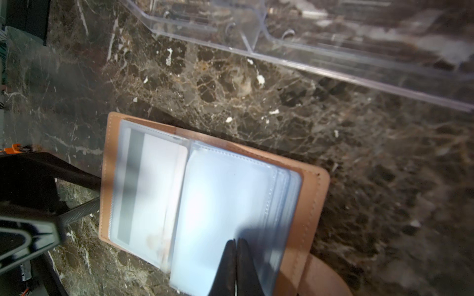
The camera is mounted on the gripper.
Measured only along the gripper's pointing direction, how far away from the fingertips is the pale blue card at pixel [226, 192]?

1.5 cm

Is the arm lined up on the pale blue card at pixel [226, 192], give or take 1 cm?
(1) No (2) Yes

(1) No

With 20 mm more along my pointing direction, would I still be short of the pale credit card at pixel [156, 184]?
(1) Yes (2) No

(1) Yes

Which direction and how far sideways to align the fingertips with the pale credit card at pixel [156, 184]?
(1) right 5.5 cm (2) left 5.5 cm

(2) left 5.5 cm

